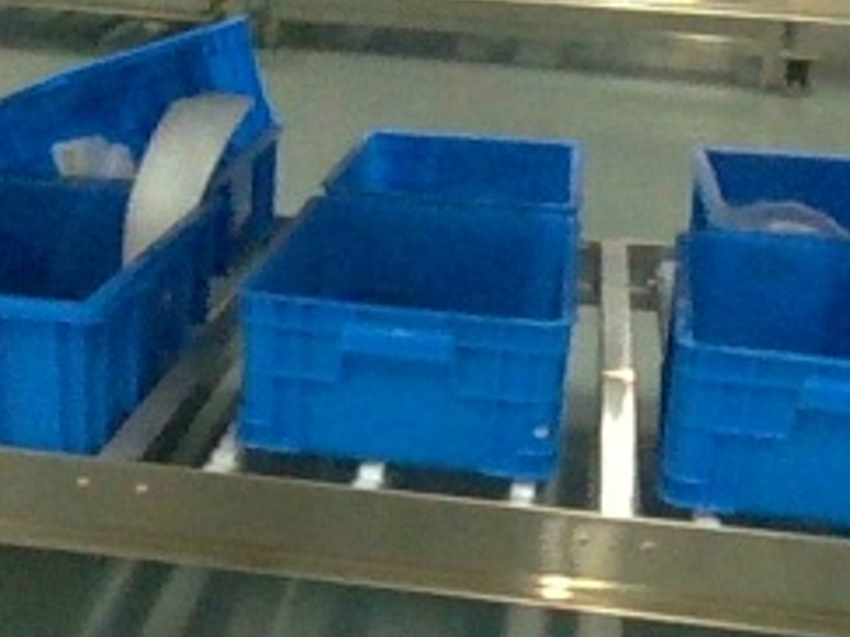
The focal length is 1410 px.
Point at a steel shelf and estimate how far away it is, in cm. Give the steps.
Pixel: (596, 558)
Opposite edges: (643, 617), (654, 519)
Size in pixels = sqrt((654 - 643)^2 + (617 - 519)^2) = 99 px
Physical size: about 9.3 cm
Depth = focal length * physical size / size in pixels = 1410 * 9.3 / 99 = 132.5 cm
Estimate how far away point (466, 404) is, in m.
1.315
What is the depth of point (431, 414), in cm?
132.8
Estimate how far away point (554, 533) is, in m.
1.256
